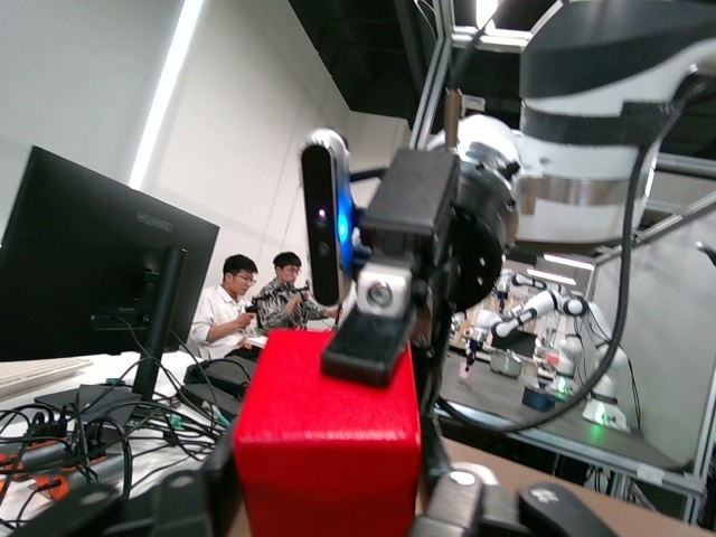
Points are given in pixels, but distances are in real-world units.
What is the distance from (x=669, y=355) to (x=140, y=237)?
247.1 cm

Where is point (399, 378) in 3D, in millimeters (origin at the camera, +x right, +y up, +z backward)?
(12, -32, -131)

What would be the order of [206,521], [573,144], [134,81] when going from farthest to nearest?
[134,81] → [573,144] → [206,521]

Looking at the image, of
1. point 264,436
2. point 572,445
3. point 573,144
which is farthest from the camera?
point 572,445

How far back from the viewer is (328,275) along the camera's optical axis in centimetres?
20.9

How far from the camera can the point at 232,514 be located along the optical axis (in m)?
0.130

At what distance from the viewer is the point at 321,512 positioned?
12.4 centimetres

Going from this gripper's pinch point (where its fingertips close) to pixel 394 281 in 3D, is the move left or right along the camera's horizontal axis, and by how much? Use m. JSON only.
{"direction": "right", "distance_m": 0.021}

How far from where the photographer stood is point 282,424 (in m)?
0.115

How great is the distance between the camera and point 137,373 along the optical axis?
32.65 inches

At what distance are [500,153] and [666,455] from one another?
222.9 cm

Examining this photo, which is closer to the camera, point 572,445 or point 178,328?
point 178,328

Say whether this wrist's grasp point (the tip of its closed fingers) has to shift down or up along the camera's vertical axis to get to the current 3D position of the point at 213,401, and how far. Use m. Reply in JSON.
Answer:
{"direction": "down", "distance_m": 0.208}

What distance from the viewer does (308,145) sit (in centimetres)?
18.2

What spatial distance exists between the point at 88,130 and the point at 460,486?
280.0 cm

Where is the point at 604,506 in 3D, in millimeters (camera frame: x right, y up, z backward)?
(579, -555, -1023)

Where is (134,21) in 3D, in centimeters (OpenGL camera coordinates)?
(-128.6, 142.7, -243.6)

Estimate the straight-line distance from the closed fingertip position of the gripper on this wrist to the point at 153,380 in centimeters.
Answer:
79.0

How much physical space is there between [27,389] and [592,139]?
985 millimetres

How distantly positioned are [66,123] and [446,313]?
263.1 cm

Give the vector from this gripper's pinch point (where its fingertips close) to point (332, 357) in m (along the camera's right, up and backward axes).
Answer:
(0.002, 0.037, 0.033)

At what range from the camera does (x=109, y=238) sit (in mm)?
771

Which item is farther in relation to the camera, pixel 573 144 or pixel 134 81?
pixel 134 81

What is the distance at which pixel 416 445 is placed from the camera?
0.114m

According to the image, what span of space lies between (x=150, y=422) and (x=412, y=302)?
2.405 ft

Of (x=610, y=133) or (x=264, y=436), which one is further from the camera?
(x=610, y=133)

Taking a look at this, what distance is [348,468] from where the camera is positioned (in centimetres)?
11.6
